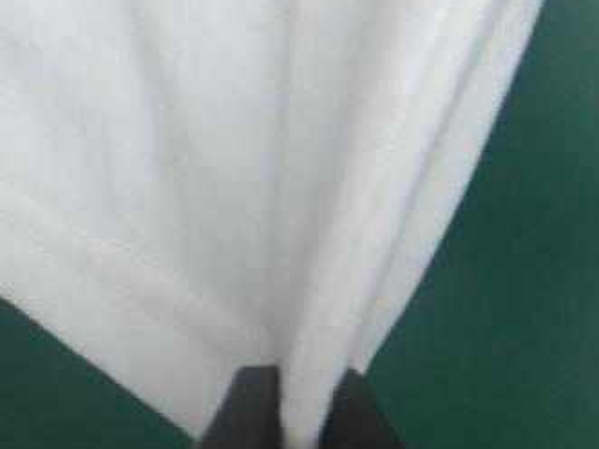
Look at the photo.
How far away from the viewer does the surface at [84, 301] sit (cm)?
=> I'd estimate 21.8 cm.
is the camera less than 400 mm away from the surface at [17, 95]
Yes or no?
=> yes
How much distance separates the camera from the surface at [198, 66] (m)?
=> About 0.195 m from the camera.
